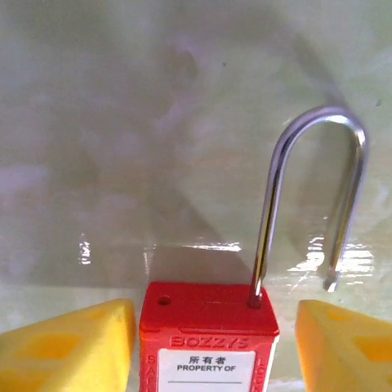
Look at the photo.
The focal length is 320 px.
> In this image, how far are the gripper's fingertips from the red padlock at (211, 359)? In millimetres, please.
17 mm.
